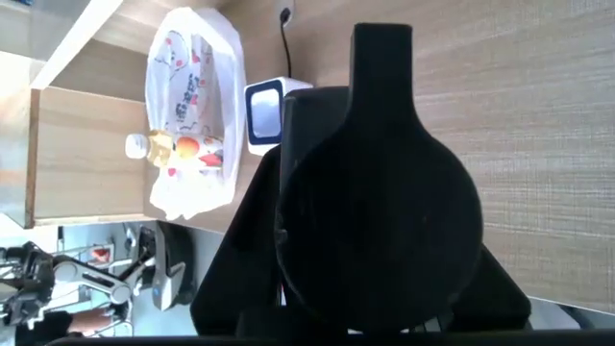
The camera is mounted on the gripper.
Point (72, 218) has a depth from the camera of 79 cm.
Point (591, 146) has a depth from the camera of 26 cm.
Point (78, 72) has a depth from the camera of 77 cm.
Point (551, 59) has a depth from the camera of 28 cm.
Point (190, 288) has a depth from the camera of 206 cm.
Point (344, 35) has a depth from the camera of 44 cm.
